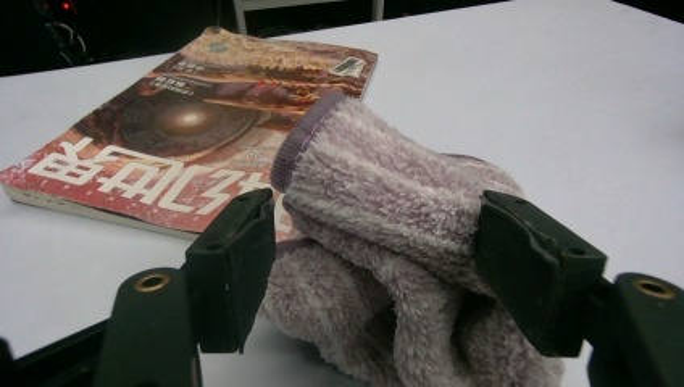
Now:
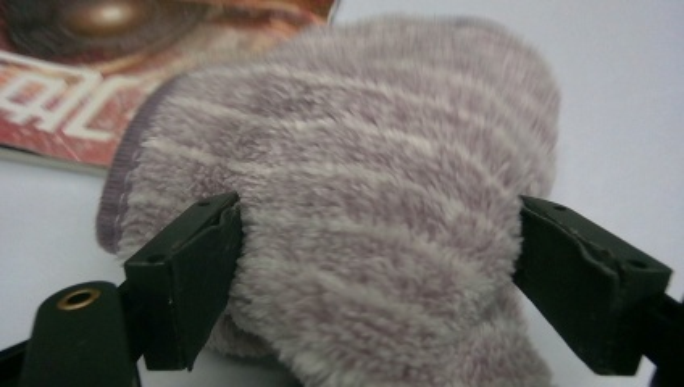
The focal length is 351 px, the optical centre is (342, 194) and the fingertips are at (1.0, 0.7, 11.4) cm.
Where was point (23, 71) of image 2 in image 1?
[131, 161]
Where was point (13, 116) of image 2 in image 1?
[125, 193]
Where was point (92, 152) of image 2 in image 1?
[178, 220]
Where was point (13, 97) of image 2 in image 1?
[125, 179]
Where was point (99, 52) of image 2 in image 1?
[182, 147]
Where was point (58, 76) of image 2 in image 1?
[155, 165]
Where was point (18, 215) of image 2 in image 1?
[125, 264]
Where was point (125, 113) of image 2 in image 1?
[200, 192]
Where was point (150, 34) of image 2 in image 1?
[218, 135]
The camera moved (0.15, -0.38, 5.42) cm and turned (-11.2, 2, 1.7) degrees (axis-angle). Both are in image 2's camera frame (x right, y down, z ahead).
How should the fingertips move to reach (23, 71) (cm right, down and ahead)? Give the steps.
Match in image 1: (131, 161)
Lens distortion: small
Without the rotation = (131, 161) rotated by (11.2, -2, -1.7) degrees = (104, 95)
Disparity in x = 104 - 23 = 81 px
Pixels from centre = 104 - 342 = -238 px
Depth = (focal length · move right - pixels from centre · move ahead) / disparity = (351 · 0.15 - (-238) · 5.42) / 81 = (52.65 - (-1289.96)) / 81 = 1342.61 / 81 = 16.6 cm
Right of the camera = (x - centre x) · depth / focal length = (23 - 342) · 16.6 / 351 = -15.1 cm
Down from the camera = (y - centre y) · depth / focal length = (71 - 194) · 16.6 / 351 = -5.8 cm
From the fingertips = (right, down, depth) - fingertips = (-15.1, -5.8, 16.6) - (1.0, 0.7, 11.4) = (-16.1, -6.5, 5.2) cm
If I closed now, would that point be between the fingertips? no
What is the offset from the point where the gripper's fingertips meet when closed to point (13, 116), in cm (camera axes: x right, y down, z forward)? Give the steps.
Match in image 1: (125, 193)
Lens distortion: small
Without the rotation = (125, 193) rotated by (11.2, -2, -1.7) degrees = (102, 130)
Disparity in x = 102 - 13 = 89 px
Pixels from centre = 102 - 342 = -240 px
Depth = (focal length · move right - pixels from centre · move ahead) / disparity = (351 · 0.15 - (-240) · 5.42) / 89 = (52.65 - (-1300.8)) / 89 = 1353.45 / 89 = 15.2 cm
Right of the camera ≈ -14.4 cm
Down from the camera ≈ -3.4 cm
From the fingertips = (right, down, depth) - fingertips = (-14.4, -3.4, 15.2) - (1.0, 0.7, 11.4) = (-15.4, -4.1, 3.8) cm
If I closed now, would that point be between the fingertips? no
